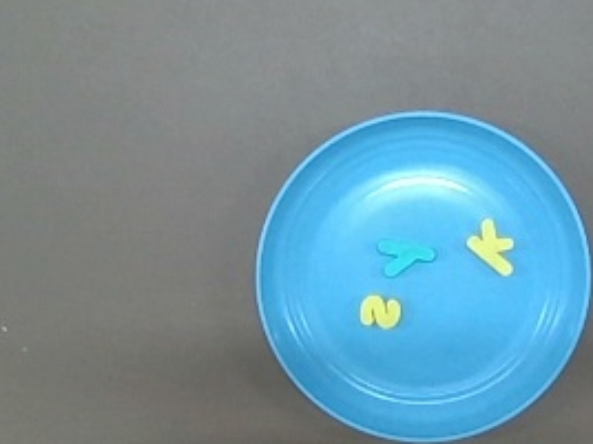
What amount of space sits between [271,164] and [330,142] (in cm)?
4.7

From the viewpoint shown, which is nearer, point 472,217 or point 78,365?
point 472,217

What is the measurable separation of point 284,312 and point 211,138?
11.7 centimetres

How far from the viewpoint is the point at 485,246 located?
0.510 m

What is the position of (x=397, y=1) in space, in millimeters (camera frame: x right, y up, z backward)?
(61, 133, -518)

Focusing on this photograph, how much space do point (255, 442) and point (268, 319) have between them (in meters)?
0.089

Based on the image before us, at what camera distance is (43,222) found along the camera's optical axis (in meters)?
0.551

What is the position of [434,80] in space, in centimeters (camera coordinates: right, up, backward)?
(8.4, 8.6, -51.9)

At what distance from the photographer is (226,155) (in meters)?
0.536

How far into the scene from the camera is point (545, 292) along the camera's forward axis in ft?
1.655

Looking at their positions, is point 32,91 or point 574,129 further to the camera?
point 32,91

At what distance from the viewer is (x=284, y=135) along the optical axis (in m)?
0.531

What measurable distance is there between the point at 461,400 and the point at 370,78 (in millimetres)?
204

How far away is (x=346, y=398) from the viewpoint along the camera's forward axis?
20.43 inches

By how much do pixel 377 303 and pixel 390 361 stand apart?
3.7cm

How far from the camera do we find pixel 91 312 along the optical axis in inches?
21.71

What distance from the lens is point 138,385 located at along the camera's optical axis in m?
0.551

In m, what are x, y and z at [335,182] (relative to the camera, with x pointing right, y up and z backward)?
(0.024, 0.024, -0.518)

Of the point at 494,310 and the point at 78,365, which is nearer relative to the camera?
the point at 494,310

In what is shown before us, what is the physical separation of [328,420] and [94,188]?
0.677 ft

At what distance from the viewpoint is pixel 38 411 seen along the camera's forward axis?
560 mm
